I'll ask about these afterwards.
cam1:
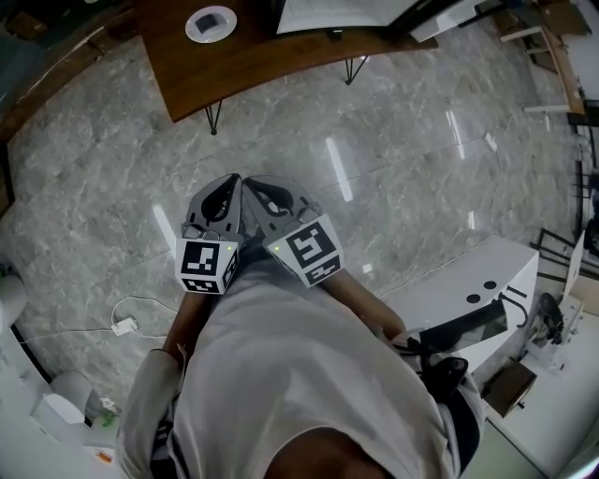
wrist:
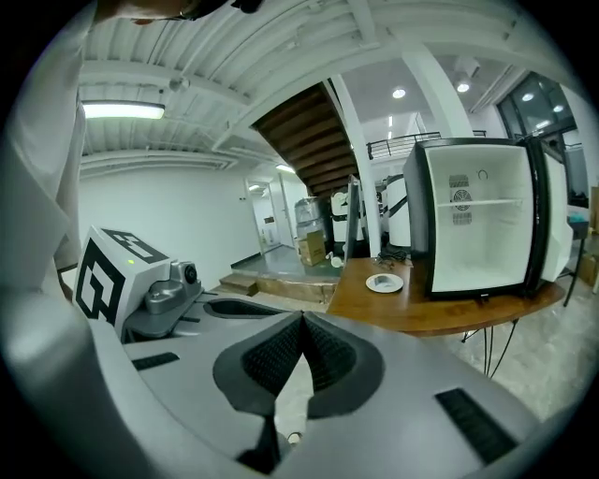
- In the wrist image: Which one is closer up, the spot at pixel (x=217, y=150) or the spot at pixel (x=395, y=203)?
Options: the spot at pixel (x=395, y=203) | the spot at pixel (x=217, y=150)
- the spot at pixel (x=395, y=203)
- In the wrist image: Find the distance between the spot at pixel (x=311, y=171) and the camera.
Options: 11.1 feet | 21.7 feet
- 11.1 feet
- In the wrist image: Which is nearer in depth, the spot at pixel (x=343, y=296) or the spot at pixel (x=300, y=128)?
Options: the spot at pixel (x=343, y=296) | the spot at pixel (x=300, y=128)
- the spot at pixel (x=343, y=296)
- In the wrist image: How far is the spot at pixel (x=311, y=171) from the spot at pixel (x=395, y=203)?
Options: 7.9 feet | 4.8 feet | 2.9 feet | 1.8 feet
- 7.9 feet
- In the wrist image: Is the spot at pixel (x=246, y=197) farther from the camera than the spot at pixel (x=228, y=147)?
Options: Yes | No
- Yes
